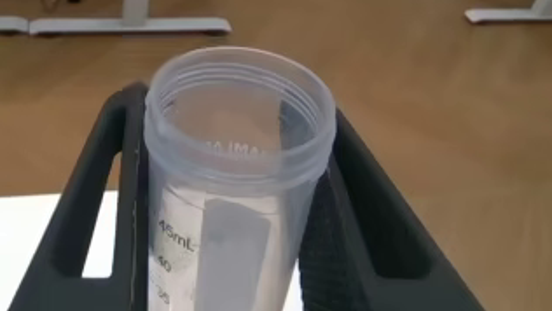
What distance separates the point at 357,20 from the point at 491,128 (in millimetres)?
558

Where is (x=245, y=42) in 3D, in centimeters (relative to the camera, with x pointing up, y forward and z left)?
(34.0, 170.9, 9.6)

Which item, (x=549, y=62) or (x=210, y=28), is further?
(x=549, y=62)

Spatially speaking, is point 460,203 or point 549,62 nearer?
point 460,203

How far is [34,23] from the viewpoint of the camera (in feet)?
4.962

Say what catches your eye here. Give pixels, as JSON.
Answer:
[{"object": "clear test tube", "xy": [229, 222]}]

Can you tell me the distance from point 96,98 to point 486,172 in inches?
39.49

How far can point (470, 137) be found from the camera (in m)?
1.635

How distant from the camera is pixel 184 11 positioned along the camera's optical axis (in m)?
1.761

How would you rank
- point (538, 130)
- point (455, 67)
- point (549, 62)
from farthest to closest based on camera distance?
point (549, 62) > point (455, 67) > point (538, 130)

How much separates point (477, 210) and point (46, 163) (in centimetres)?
100.8

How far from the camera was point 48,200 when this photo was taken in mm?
300

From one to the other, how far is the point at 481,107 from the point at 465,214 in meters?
0.443

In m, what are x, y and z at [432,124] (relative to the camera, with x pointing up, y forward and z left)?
(0.085, 1.633, -0.413)

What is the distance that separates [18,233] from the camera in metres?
0.281

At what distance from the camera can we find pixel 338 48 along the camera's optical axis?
1.802 metres

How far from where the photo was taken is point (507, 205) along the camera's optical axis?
1476 millimetres

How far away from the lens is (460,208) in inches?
56.15
